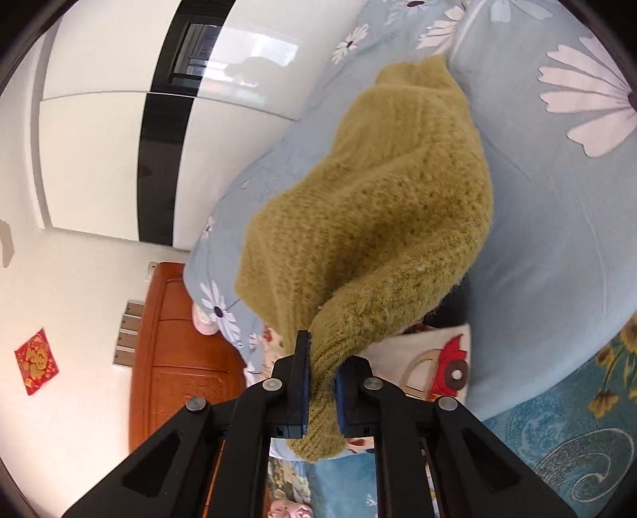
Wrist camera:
(1) Can you tell me which is farther away, the spot at pixel (210, 398) or the spot at pixel (173, 189)?
Solution: My answer is the spot at pixel (173, 189).
(2) how far apart the spot at pixel (495, 130) and the spot at pixel (210, 398)
Use inches.
Solution: My estimate is 49.2 inches.
(3) Depth check: which is nearer the camera, the spot at pixel (126, 246) or the spot at pixel (495, 130)?
Solution: The spot at pixel (495, 130) is in front.
(4) How far from the camera would you say the spot at pixel (437, 340) is, in inches?
Solution: 6.5 inches.
(5) What's the depth of the spot at pixel (492, 103) in this frame, in inches?
Solution: 6.5 inches, roughly.
(6) What's the depth to the spot at pixel (499, 167), in inches?
Solution: It's 6.9 inches away.
